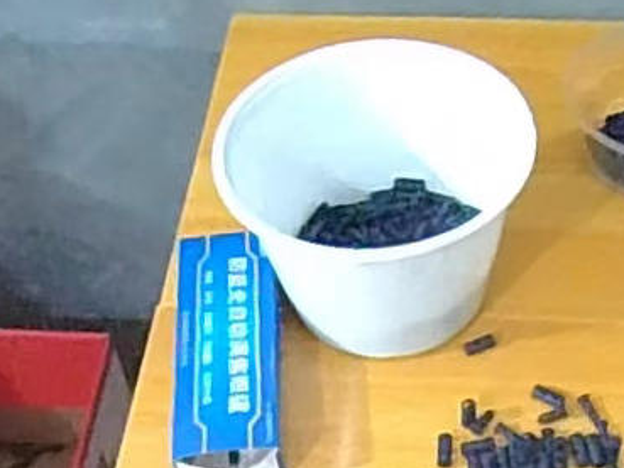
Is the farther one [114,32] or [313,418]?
[114,32]

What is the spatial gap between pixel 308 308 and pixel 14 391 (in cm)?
62.0

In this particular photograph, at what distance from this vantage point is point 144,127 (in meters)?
0.947

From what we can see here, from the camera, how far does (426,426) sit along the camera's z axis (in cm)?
56.9

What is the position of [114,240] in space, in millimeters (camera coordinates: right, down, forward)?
(-191, 7, 1043)

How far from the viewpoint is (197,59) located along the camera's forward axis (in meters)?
0.894

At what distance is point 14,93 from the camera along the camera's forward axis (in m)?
0.913

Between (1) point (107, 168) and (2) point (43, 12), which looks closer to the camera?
(2) point (43, 12)

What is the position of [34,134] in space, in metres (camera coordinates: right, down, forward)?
(-0.241, -0.086, 0.945)

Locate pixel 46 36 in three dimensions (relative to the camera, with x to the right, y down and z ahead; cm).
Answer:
(-21.2, -15.8, 87.2)

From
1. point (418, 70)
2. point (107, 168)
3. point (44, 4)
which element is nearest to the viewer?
point (418, 70)

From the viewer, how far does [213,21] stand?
85.6cm

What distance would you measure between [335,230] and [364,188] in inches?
1.26

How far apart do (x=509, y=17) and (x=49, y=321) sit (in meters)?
0.605

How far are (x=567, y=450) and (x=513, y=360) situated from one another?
0.065 m

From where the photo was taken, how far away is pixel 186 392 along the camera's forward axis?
563mm

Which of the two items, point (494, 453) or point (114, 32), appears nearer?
point (494, 453)

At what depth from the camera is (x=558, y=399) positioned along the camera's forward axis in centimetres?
57.1

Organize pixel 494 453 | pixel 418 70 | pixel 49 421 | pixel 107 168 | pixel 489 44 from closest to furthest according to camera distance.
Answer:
pixel 494 453
pixel 418 70
pixel 489 44
pixel 107 168
pixel 49 421

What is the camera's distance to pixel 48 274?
3.560 ft

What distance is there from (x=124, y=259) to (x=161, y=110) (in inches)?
7.41

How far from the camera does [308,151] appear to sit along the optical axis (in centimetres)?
64.3

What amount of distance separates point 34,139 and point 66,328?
0.256m
